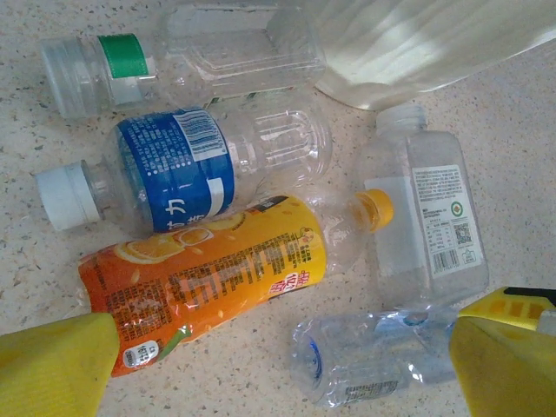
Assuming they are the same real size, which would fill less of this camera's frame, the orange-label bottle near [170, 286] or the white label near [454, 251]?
the white label
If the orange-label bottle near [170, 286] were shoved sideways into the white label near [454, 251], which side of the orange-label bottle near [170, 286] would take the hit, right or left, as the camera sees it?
right
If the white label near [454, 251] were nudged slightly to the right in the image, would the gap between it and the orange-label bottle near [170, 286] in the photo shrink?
no
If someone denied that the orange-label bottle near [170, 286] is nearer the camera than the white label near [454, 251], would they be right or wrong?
wrong
